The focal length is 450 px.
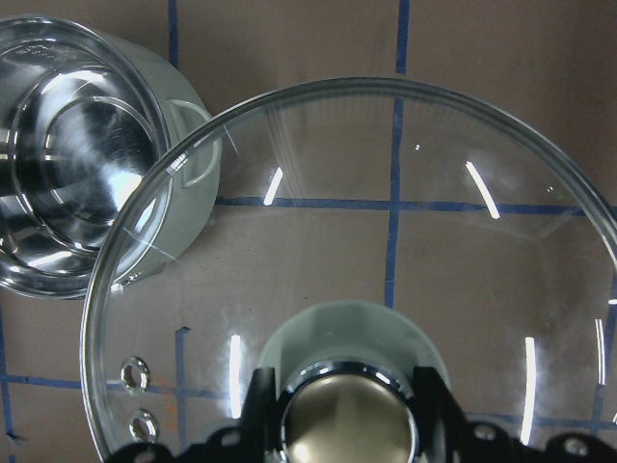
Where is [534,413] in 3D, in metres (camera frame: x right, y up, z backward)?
(0.251, -0.203, -0.500)

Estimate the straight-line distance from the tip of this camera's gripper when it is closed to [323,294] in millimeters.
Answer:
347

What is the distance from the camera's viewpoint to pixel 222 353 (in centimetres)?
53.3

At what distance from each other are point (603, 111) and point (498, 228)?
5.91 inches

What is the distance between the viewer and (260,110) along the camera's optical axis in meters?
0.193

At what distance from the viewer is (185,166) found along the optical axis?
0.650 feet

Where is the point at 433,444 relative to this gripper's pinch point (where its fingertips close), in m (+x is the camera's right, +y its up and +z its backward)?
(0.024, -0.004, 0.029)

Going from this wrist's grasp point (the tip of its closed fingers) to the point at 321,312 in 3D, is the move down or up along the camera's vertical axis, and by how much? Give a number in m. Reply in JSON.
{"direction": "up", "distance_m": 0.029}

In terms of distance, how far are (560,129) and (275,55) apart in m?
0.300

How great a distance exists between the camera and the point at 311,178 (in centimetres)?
48.0

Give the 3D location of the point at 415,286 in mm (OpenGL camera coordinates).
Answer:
(115, -61, -493)

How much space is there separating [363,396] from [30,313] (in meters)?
0.562

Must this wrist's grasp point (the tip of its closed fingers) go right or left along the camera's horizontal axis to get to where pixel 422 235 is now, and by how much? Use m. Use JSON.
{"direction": "right", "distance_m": 0.109}

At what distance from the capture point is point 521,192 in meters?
0.461

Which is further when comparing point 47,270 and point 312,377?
point 47,270

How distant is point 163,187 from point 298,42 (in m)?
0.325

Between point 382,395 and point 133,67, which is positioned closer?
point 382,395

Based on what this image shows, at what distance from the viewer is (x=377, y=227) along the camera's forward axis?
19.18 inches

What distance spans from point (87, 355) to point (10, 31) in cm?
31.9

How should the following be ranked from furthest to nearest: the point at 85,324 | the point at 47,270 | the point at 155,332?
the point at 155,332 > the point at 47,270 > the point at 85,324

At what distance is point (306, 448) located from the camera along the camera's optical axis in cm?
13.1

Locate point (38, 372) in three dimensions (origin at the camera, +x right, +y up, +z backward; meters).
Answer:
(-0.347, -0.180, -0.568)

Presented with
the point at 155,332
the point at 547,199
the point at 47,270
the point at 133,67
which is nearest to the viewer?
the point at 133,67

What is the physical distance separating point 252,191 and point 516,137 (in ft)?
1.120

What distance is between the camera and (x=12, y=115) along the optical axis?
44.6 cm

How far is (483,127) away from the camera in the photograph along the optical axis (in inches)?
7.57
